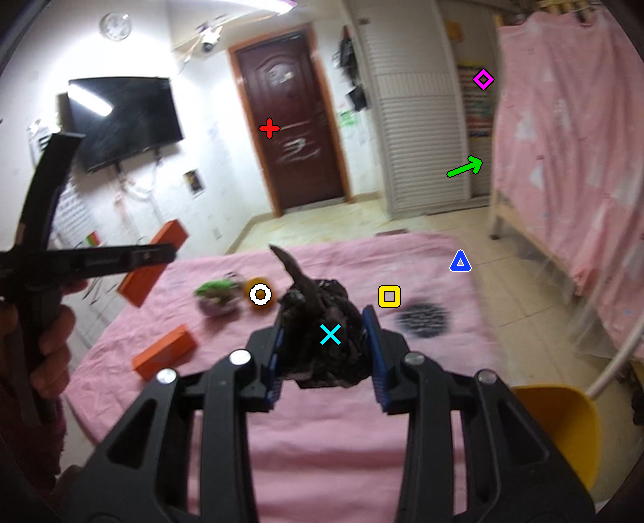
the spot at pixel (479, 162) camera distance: 180.5 cm
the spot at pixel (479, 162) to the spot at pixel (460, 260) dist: 210.7 cm
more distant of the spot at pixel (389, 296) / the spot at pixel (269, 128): The spot at pixel (269, 128)
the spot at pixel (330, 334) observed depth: 9.8 cm
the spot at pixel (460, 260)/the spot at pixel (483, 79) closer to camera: The spot at pixel (460, 260)
